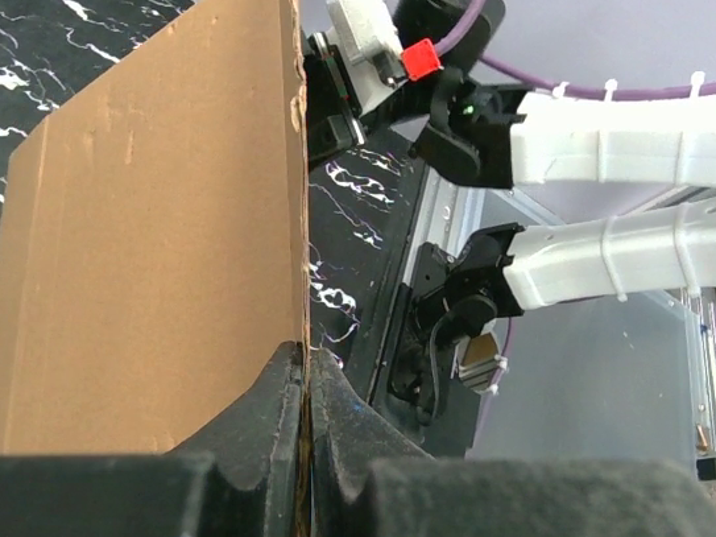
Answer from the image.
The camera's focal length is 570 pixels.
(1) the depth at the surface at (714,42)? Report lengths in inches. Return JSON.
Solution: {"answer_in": 24.8}
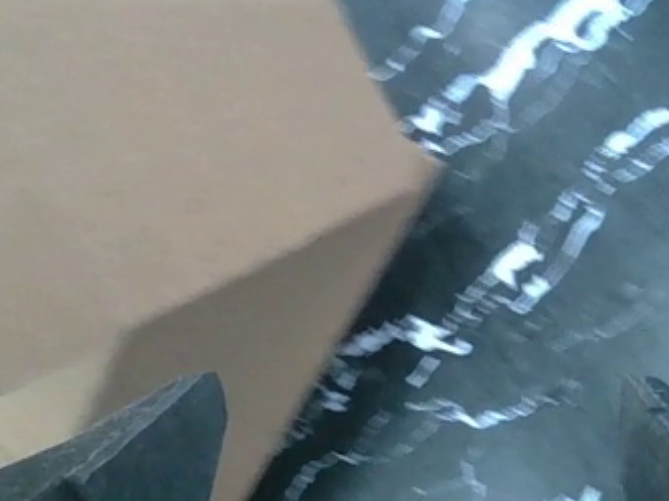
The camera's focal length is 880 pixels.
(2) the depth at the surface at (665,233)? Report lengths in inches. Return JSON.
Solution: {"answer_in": 10.6}
